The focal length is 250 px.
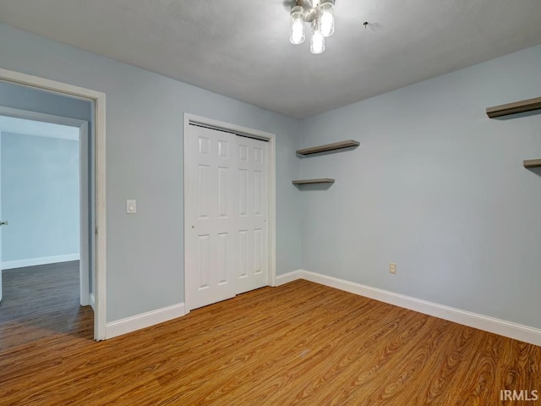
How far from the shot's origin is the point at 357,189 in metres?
3.32

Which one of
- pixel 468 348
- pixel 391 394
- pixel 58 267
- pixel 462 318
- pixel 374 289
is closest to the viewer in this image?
pixel 391 394

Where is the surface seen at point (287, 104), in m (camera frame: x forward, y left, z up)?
(3.40, -0.24, 1.34)

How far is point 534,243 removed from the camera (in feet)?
7.00

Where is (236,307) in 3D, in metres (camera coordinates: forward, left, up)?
(2.95, 0.40, -1.23)

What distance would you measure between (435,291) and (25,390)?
11.6 ft

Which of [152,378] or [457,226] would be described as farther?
[457,226]

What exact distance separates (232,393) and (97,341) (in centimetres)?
141

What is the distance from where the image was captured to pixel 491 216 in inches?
91.6

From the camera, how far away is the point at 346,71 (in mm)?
2516

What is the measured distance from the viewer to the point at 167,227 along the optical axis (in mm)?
2639

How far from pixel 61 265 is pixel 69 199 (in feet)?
4.59

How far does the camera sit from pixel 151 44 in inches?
81.5

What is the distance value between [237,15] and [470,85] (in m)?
2.28

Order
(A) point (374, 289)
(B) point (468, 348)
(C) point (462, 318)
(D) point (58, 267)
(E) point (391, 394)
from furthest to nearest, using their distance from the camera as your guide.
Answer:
(D) point (58, 267) → (A) point (374, 289) → (C) point (462, 318) → (B) point (468, 348) → (E) point (391, 394)

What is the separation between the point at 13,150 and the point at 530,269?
7.74 meters

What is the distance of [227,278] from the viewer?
3.21m

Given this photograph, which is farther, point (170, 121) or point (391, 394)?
point (170, 121)

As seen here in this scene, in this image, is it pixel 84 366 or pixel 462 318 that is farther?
pixel 462 318

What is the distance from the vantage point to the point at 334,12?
171 cm

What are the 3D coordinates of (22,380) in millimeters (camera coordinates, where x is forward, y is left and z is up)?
(1719, 1707, -1219)

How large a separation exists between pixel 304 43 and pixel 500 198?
2.23m

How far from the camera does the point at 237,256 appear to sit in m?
3.35
